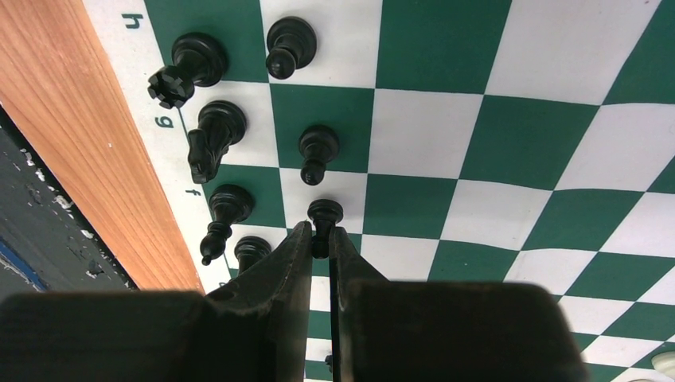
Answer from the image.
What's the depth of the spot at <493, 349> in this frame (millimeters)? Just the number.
30
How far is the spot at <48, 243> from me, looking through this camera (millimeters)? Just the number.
199
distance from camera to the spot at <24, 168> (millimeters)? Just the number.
160
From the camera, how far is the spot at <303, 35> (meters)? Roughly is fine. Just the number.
0.10
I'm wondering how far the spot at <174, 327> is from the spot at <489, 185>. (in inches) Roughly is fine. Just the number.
5
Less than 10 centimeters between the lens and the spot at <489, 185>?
no
